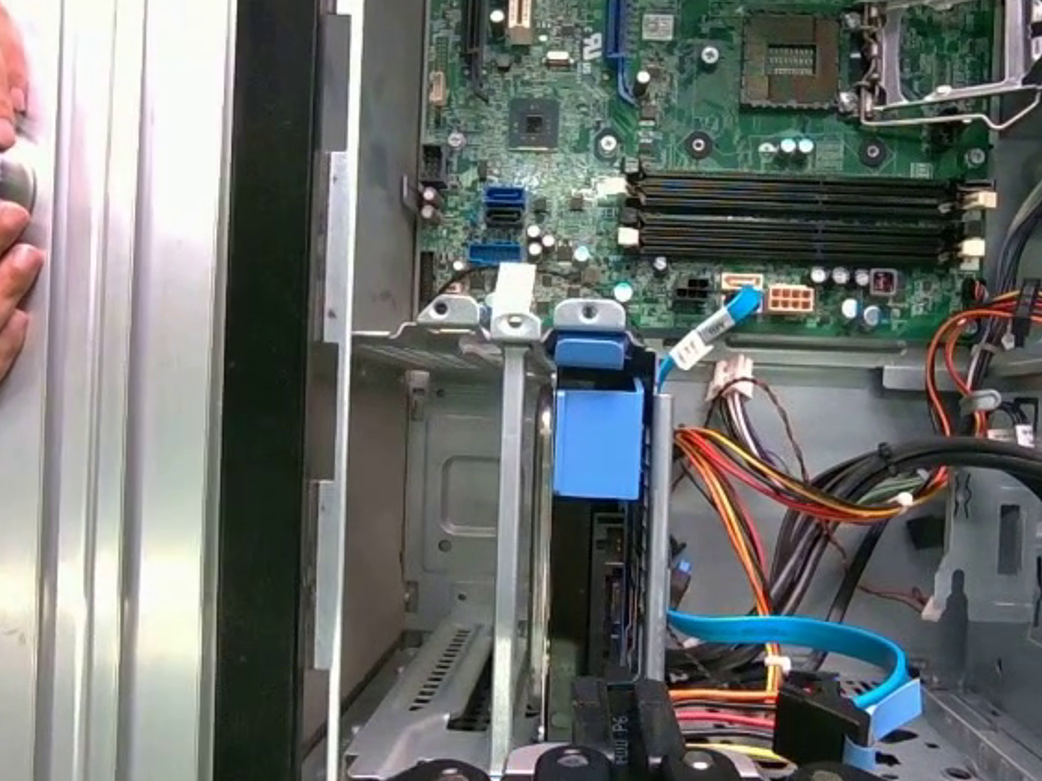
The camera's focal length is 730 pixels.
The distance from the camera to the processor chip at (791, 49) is 0.312 m.
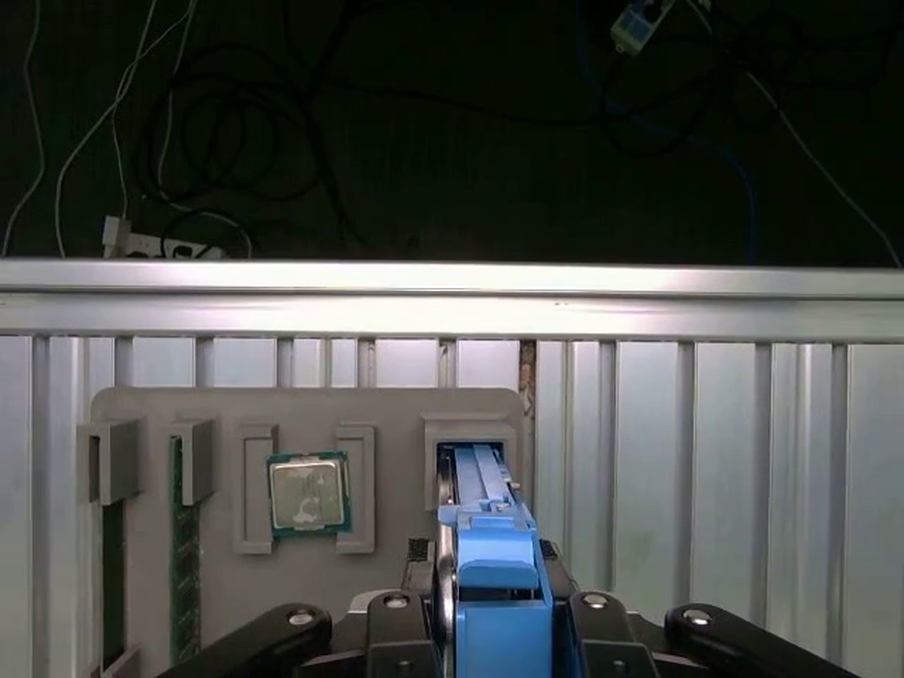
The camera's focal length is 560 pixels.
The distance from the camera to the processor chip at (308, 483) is 0.255 m.
